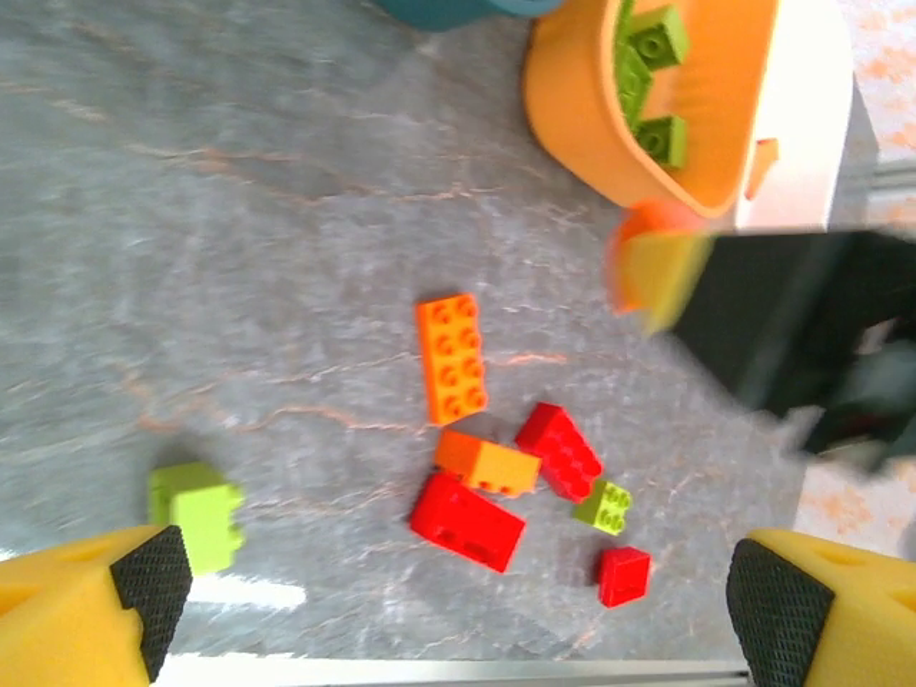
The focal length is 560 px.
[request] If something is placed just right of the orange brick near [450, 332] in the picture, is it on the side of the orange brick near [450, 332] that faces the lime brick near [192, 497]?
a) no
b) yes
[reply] a) no
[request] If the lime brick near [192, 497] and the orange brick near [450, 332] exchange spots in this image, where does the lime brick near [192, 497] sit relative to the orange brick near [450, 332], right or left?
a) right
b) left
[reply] a) right
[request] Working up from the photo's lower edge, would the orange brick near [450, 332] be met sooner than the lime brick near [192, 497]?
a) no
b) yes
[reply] a) no
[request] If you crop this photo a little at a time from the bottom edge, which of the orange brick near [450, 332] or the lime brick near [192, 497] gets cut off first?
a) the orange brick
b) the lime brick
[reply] b) the lime brick
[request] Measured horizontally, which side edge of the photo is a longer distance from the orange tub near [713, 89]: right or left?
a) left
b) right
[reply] a) left
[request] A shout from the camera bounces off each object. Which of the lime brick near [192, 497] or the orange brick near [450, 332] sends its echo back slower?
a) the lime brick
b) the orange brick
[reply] b) the orange brick
